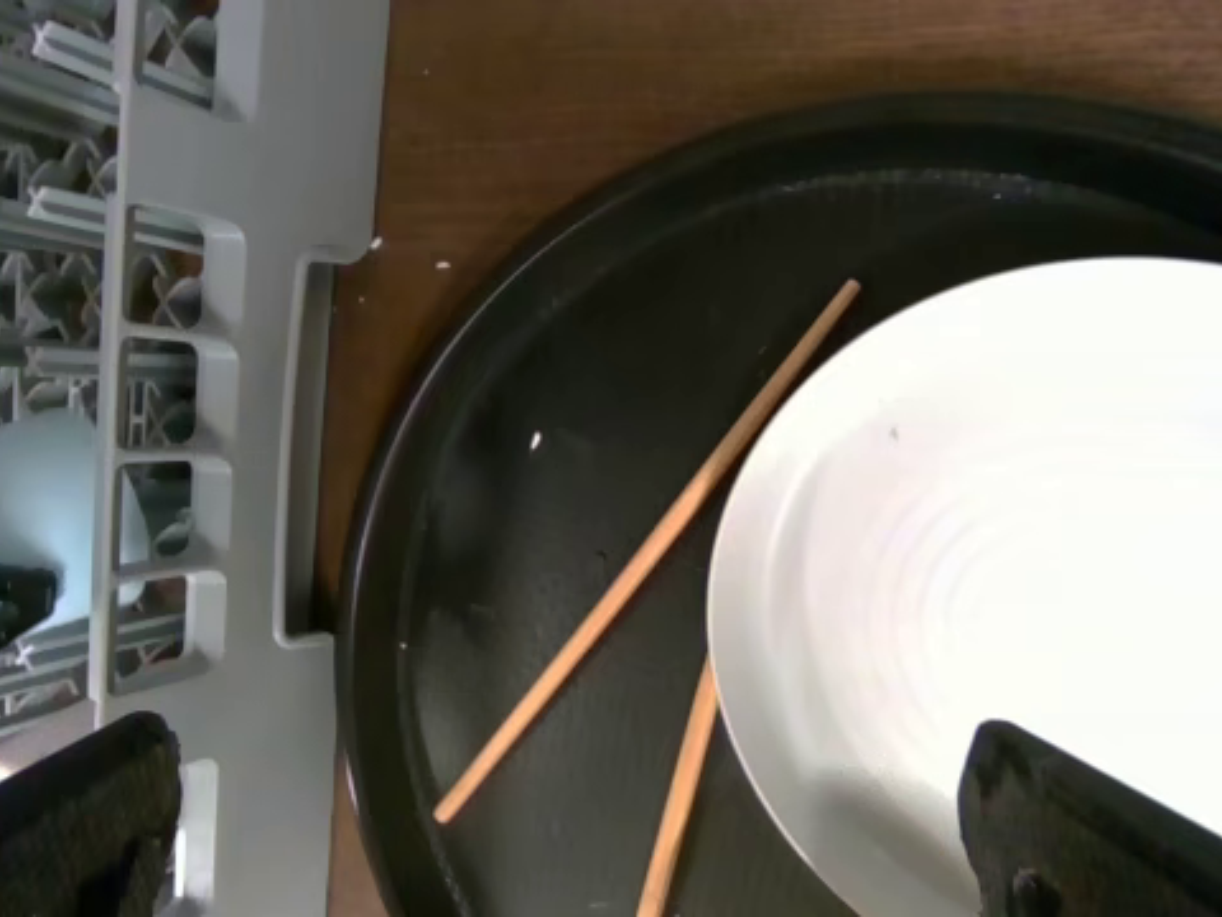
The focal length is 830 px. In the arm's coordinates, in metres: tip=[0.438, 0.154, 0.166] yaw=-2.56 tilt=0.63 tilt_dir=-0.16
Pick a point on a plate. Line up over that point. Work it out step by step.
Plate: pixel (1050, 538)
Where the gripper would land: (839, 566)
Gap right in the picture: about 0.054 m
Gap up in the picture: about 0.011 m
Picture right, in the arm's axes = (cos(yaw), sin(yaw)) = (cos(-2.56), sin(-2.56)) = (-0.836, -0.549)
Picture up, in the arm's axes = (-sin(yaw), cos(yaw)) = (0.549, -0.836)
Move = gap right * picture right + gap up * picture up = 0.054 * (-0.836, -0.549) + 0.011 * (0.549, -0.836) = (-0.039, -0.039) m
Target = tip + move = (0.438, 0.154) + (-0.039, -0.039) = (0.399, 0.115) m
Distance to move = sqrt((-0.039)^2 + (-0.039)^2) = 0.055 m
Lined up to begin with (within 0.02 m)? 0.055 >= 0.02, so no
